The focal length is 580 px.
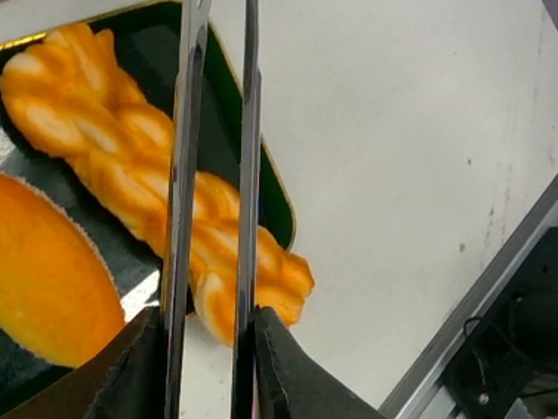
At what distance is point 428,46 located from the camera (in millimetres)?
498

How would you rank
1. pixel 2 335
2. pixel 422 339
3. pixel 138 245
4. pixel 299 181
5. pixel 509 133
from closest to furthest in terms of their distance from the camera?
pixel 2 335 → pixel 138 245 → pixel 299 181 → pixel 422 339 → pixel 509 133

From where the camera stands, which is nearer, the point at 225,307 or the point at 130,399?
the point at 130,399

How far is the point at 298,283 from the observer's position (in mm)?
357

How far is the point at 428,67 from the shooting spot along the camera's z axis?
0.495 meters

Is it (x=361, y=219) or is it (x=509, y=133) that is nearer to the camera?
(x=361, y=219)

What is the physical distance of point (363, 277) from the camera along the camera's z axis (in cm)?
44.1

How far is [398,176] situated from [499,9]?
211 mm

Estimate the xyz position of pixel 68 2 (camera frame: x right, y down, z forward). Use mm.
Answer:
(-127, -125, 342)

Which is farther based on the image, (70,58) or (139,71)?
(139,71)

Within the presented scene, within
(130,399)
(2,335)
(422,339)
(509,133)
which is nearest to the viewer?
(130,399)

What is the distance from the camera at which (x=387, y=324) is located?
448 millimetres

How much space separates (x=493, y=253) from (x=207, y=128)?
28.8 centimetres

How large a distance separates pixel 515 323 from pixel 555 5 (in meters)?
0.356

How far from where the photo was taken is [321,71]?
0.437 meters

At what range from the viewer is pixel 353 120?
1.472ft

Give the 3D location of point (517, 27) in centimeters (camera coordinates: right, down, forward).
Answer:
(22.6, -17.3, 56.0)

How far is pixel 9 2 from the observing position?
32.5cm

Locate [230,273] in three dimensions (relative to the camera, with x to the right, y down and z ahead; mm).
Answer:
(-29, 37, 332)

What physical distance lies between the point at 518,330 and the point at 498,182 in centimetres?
13.3

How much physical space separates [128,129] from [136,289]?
0.320 feet

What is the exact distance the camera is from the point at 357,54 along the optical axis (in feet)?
1.498

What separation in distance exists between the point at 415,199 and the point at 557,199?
0.180m
